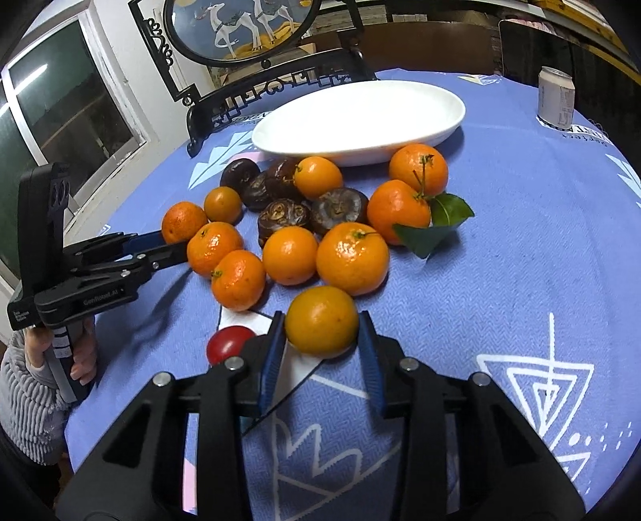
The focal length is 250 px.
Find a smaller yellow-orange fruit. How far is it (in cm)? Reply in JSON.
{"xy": [321, 320], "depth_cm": 10.2}
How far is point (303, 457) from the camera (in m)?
0.089
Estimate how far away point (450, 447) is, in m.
0.074
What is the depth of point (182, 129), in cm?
113.7
